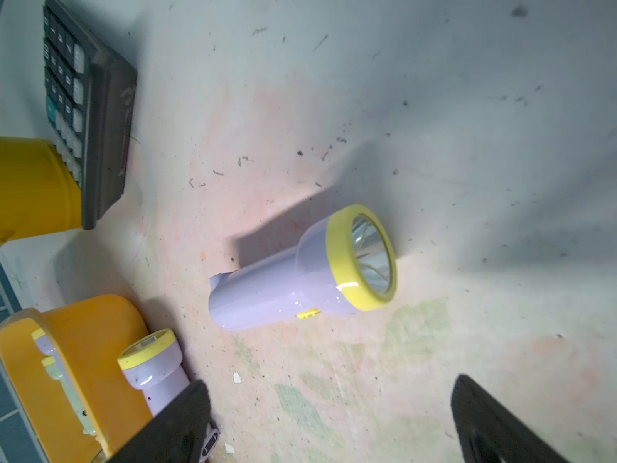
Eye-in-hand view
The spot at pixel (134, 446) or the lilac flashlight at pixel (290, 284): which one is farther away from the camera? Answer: The lilac flashlight at pixel (290, 284)
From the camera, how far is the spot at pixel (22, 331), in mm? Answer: 336 mm
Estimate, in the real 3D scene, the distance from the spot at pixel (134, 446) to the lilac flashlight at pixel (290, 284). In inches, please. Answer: 3.1 in
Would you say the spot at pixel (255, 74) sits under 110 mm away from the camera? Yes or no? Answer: No
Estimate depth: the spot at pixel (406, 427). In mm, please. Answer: 157 mm
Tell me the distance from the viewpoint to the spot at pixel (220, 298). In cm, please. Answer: 17.1 cm
